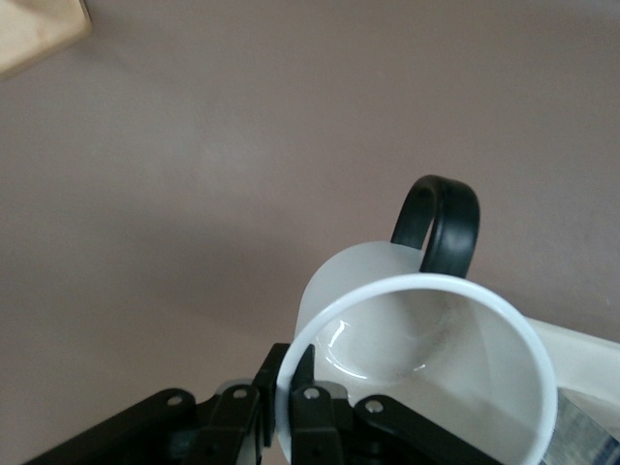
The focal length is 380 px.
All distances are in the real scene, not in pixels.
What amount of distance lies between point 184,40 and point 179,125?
10.6 centimetres

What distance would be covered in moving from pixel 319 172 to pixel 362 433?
1.150ft

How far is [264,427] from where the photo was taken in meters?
0.121

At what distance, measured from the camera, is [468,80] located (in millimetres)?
408

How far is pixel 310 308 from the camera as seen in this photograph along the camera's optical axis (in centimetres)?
13.8

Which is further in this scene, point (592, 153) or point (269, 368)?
point (592, 153)

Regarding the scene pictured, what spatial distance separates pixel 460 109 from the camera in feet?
1.341

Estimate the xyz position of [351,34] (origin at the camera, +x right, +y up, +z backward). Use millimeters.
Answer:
(44, 232, -427)

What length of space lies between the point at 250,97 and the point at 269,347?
0.973 feet

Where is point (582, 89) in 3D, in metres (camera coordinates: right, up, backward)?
(0.282, 0.154, -0.390)

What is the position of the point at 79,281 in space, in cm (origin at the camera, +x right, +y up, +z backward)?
(-30.0, -5.8, -47.9)

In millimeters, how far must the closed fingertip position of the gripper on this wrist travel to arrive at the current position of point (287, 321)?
275

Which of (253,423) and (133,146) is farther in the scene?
(133,146)

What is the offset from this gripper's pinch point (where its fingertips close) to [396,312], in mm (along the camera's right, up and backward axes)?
(53, 24, -27)

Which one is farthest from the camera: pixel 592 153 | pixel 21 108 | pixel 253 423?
pixel 21 108

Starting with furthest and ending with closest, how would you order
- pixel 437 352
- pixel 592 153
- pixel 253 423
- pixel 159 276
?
pixel 159 276 → pixel 592 153 → pixel 437 352 → pixel 253 423

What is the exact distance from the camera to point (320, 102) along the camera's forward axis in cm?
43.3

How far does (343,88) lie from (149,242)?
29.8cm

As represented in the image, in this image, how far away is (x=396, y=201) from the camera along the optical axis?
419 millimetres

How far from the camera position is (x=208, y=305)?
17.81 inches

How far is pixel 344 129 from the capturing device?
42.8cm

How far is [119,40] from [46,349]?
410 millimetres

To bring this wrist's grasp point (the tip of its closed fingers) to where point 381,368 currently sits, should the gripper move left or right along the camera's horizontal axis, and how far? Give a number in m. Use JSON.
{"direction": "right", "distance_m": 0.047}

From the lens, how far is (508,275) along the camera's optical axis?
40.1 cm

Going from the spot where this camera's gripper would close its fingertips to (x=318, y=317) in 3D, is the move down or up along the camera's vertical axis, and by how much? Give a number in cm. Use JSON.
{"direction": "up", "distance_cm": 3.6}

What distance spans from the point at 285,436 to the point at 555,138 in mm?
413

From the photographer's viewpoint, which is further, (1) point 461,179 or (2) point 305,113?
(2) point 305,113
